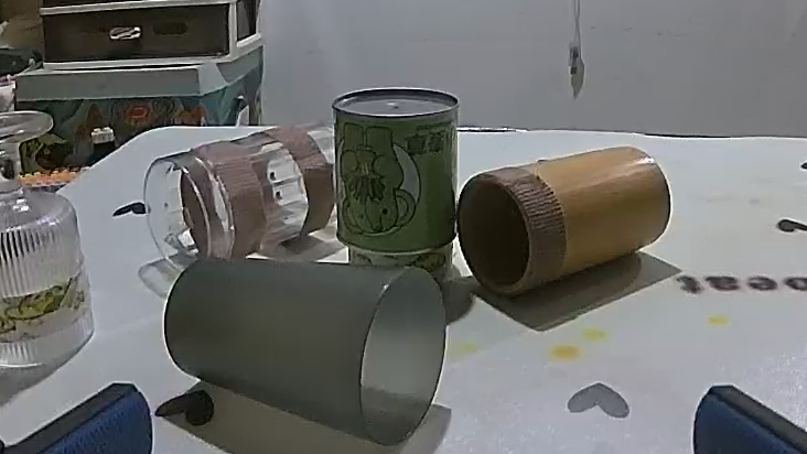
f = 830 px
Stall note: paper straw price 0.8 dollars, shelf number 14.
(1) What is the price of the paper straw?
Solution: The paper straw costs 0.8 dollars.
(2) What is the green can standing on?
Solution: The white tabletop
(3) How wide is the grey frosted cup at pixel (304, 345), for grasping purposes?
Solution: 7 cm
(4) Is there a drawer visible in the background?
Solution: Yes, at the upper left
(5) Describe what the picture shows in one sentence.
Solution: A white table holds a green can, a bamboo cup, a grey frosted cup and a clear cup lying on their sides, and a clear ribbed glass bottle at the left edge.
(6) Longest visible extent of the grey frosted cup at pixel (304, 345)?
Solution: 13 cm
